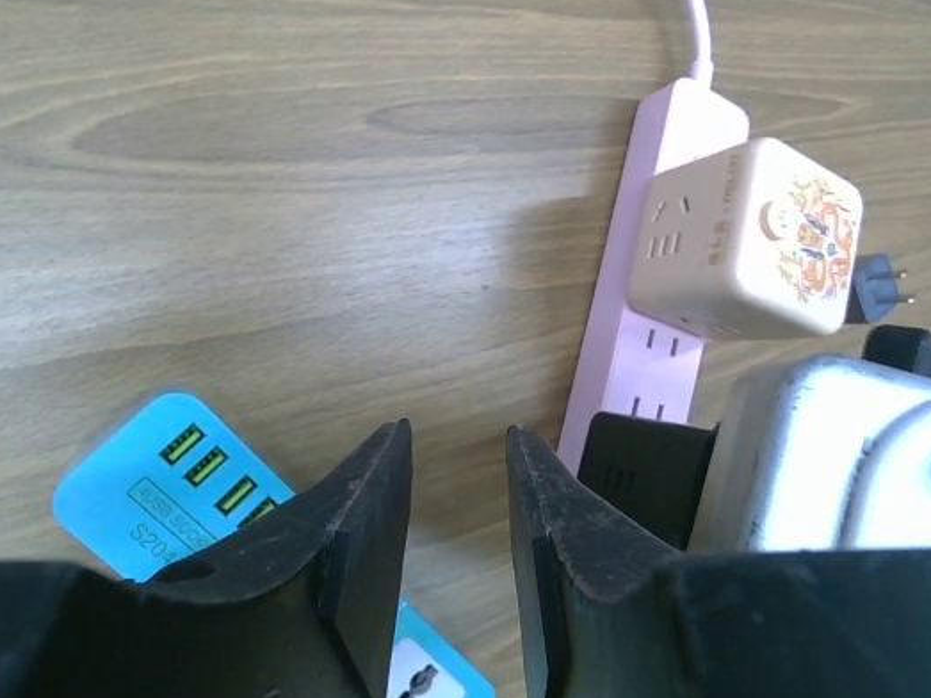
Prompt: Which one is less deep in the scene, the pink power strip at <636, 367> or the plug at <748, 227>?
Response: plug

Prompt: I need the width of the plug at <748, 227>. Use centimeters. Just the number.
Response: 7.4

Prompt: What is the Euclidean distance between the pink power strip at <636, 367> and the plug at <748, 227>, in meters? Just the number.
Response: 0.074

